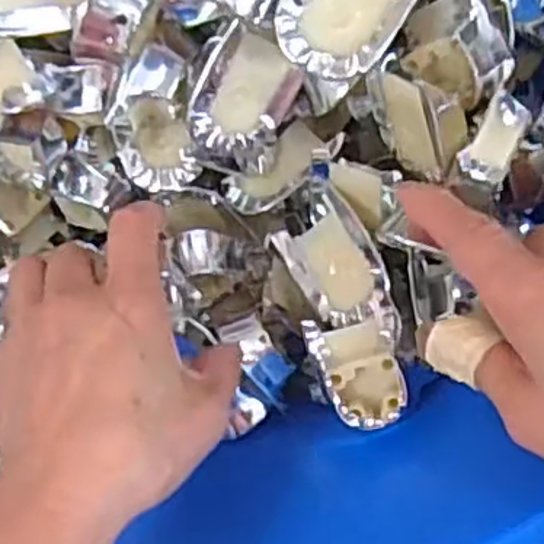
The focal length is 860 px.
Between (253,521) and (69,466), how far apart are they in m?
0.100

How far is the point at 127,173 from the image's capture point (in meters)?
0.378

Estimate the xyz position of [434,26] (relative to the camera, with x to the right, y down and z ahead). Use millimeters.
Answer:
(62, -93, 334)

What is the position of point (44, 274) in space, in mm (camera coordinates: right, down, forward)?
(-90, 1, 342)

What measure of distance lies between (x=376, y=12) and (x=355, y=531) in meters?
0.190

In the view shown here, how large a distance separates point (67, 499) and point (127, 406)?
37 millimetres

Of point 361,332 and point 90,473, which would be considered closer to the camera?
point 90,473

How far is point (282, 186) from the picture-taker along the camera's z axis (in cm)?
37.3

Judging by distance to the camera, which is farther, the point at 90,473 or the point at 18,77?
the point at 18,77

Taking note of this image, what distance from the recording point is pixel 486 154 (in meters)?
0.308

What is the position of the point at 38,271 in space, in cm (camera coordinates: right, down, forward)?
(-9.3, 0.0, 34.3)

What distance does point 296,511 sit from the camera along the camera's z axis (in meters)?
0.343

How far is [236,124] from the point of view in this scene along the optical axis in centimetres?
33.6

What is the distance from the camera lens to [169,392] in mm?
302

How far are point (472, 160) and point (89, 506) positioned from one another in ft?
0.573

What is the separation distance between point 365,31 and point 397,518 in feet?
0.581

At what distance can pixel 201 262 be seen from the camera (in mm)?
388

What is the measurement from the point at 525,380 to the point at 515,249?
0.139 ft

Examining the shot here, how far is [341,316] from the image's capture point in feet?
1.183

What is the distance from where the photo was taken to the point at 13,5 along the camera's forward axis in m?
0.319
